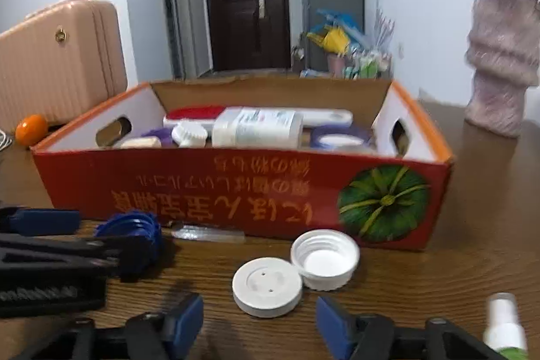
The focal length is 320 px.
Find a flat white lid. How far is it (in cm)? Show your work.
Pixel: (266, 286)
Edges: (231, 287), (302, 287)
Apparent size = 302 - 231 = 71 px
Actual size: about 3.9 cm
Depth = focal length * actual size / apparent size = 320 * 3.9 / 71 = 17.6 cm
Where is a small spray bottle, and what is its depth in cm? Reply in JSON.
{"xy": [506, 334], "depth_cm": 11.6}
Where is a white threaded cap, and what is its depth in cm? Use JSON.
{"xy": [324, 259], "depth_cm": 18.5}
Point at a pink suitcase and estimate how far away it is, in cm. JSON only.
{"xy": [56, 59], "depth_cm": 41.2}
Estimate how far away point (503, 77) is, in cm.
33.4
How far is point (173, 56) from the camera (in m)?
3.12
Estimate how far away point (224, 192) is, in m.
0.20
